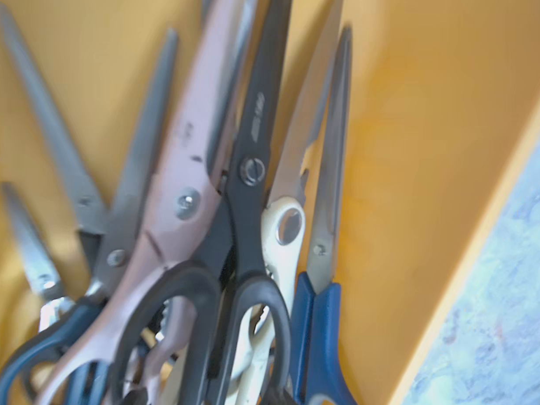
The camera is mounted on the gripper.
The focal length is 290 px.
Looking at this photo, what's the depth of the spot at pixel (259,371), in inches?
Approximately 5.3 in.
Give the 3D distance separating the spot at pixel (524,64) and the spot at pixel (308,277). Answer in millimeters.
Roughly 92 mm in a straight line.
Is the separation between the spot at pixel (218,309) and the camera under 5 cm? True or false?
False
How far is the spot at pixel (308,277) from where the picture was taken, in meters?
Looks like 0.139 m.
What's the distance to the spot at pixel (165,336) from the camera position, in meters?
The depth is 0.108 m.
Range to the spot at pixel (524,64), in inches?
The depth is 3.6 in.
